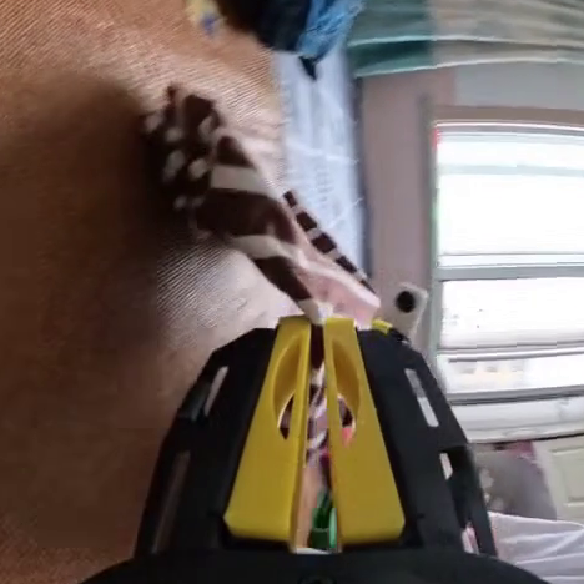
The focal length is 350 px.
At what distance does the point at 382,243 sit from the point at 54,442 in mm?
2680

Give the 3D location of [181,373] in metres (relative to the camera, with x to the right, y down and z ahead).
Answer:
(-0.100, 0.072, 0.302)

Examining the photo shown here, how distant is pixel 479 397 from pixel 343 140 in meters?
2.178

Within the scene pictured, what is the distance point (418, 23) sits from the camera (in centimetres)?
167.9

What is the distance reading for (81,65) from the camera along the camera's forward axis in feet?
0.576

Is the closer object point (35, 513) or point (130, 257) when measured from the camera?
point (35, 513)

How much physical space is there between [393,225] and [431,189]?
398 mm

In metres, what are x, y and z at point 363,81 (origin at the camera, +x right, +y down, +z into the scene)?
(0.479, -1.493, 2.205)

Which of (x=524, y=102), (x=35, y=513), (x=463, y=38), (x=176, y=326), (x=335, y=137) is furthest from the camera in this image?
(x=524, y=102)

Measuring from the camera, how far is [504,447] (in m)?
2.095

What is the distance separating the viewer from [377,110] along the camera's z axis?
2.271 m

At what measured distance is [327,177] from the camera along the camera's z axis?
1.163m

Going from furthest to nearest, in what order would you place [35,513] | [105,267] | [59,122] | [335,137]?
[335,137] → [105,267] → [59,122] → [35,513]

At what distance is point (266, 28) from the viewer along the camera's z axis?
16.19 inches

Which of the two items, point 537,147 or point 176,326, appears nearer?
point 176,326

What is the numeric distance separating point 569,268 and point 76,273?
3.631m

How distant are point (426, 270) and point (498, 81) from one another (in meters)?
1.580

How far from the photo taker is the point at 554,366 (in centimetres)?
278.3

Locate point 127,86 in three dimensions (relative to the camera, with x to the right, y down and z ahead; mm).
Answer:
(-124, -153, 223)

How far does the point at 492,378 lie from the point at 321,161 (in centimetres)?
284.8

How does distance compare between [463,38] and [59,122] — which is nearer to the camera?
[59,122]

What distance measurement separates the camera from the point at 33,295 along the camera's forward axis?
160mm

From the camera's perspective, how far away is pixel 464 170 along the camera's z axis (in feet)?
8.291
